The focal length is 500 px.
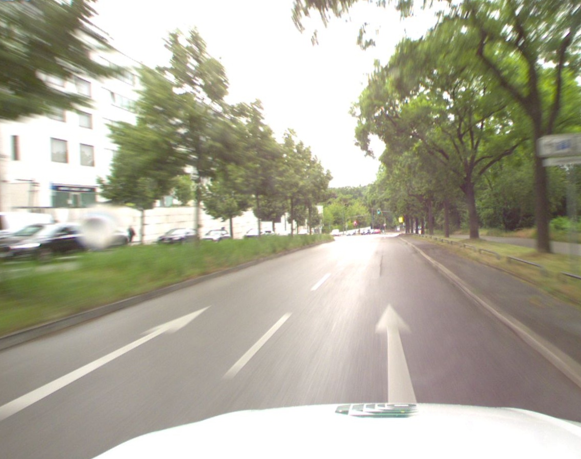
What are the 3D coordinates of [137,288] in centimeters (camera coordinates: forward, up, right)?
(1081, -117, -301)

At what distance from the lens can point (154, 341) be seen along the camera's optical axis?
673cm

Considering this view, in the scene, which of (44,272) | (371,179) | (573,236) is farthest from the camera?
(371,179)

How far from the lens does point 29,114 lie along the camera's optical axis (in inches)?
319

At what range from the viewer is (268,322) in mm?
7513

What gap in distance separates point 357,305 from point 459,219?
192 feet

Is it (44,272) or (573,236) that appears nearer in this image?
(44,272)

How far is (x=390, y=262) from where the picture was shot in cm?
1676

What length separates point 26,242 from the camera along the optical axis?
1830cm

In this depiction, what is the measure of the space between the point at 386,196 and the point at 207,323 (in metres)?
52.2

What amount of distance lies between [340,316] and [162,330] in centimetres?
260

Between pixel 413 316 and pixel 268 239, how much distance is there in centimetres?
1908

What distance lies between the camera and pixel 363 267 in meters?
15.6

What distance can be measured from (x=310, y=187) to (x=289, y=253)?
970 centimetres

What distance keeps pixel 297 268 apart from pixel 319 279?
3.31 m

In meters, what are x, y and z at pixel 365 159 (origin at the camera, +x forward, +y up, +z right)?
(23.95, 3.40, 3.82)

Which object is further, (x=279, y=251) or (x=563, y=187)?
(x=563, y=187)

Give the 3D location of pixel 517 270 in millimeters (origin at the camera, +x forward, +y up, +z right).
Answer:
(11131, -983, 5455)

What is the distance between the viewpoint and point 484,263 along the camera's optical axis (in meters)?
14.6

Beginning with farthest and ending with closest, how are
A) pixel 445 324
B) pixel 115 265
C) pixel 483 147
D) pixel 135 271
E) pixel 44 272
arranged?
pixel 483 147 > pixel 115 265 > pixel 135 271 > pixel 44 272 > pixel 445 324

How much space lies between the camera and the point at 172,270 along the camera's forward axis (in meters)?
13.2

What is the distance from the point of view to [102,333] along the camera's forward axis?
7.58 m

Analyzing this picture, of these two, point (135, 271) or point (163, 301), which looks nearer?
point (163, 301)
